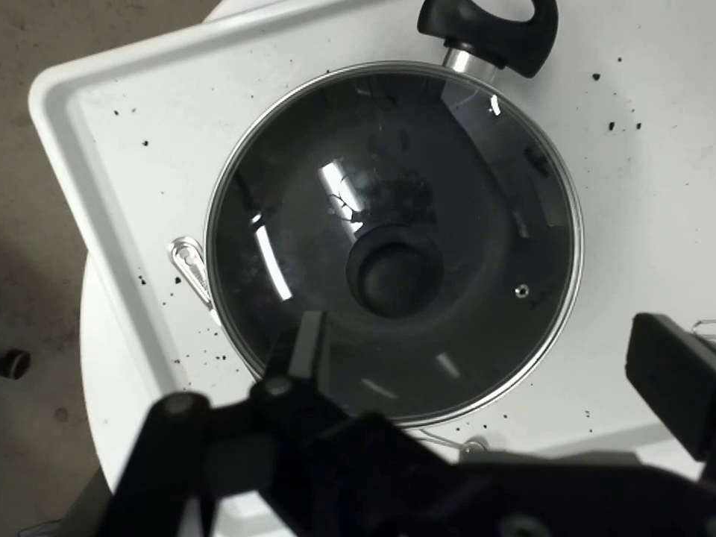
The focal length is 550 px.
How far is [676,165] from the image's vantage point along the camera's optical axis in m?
0.437

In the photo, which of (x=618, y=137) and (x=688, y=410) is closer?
(x=688, y=410)

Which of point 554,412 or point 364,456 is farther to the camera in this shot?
point 554,412

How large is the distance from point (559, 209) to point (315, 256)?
0.660 feet

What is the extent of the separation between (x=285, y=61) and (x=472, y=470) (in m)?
0.400

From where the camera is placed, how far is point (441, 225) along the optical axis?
17.67 inches

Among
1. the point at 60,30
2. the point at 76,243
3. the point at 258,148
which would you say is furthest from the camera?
the point at 76,243

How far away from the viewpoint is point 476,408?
367mm

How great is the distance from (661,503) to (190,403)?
8.5 centimetres

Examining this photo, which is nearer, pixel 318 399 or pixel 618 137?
pixel 318 399

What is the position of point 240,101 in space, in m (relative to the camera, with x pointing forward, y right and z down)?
(0.442, -0.094, -0.134)

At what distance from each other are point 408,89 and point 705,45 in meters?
0.245

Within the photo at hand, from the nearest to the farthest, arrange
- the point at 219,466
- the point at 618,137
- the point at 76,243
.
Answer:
the point at 219,466, the point at 618,137, the point at 76,243

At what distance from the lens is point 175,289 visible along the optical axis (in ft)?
1.620

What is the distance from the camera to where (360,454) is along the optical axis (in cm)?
9.0

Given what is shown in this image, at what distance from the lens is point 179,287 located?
49.3cm

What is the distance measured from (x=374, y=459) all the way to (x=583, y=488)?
0.036 m

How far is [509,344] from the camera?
39.0cm

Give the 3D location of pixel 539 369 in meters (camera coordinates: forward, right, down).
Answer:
(0.487, 0.163, 0.091)

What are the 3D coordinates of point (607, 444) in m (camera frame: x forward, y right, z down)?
(0.500, 0.231, 0.163)

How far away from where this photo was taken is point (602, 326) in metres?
0.473

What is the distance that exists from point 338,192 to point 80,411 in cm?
120.7

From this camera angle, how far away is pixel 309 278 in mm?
466
